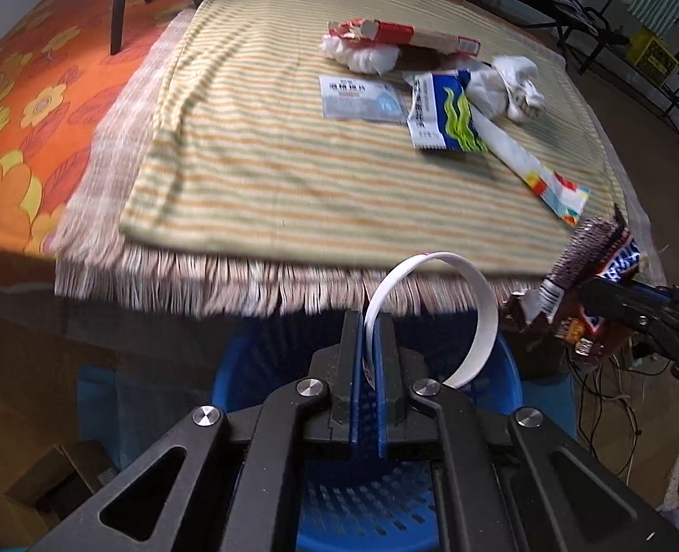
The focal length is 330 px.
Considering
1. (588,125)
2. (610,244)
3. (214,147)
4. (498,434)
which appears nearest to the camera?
(498,434)

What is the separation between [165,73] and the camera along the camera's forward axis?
0.230m

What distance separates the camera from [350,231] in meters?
0.213

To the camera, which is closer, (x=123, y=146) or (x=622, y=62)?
(x=123, y=146)

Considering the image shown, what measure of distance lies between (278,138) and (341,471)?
0.392 metres

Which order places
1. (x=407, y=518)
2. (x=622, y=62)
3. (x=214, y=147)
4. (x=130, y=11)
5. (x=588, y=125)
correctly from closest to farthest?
(x=214, y=147) < (x=407, y=518) < (x=130, y=11) < (x=588, y=125) < (x=622, y=62)

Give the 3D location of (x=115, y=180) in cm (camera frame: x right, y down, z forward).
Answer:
(-16.2, -6.2, 19.2)

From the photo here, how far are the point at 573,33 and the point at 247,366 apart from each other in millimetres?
2443

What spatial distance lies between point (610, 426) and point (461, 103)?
0.773 m

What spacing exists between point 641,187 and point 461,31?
3.860ft

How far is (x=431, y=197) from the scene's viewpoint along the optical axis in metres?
0.237

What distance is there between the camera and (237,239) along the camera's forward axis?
195 millimetres

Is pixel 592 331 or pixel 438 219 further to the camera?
pixel 438 219

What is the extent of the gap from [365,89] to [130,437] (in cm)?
55.2

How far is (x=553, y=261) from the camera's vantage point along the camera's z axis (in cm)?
24.1

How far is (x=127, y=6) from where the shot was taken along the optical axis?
28.9 centimetres

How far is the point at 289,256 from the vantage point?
0.199 meters

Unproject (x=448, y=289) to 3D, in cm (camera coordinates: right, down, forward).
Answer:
(7.4, 1.0, 21.7)

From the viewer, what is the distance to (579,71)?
1.161 meters

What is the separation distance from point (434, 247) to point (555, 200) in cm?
14.6

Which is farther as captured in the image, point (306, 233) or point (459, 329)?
point (459, 329)

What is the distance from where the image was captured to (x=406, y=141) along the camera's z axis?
9.81 inches

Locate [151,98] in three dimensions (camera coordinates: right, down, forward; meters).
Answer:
(-0.164, -0.143, 0.220)
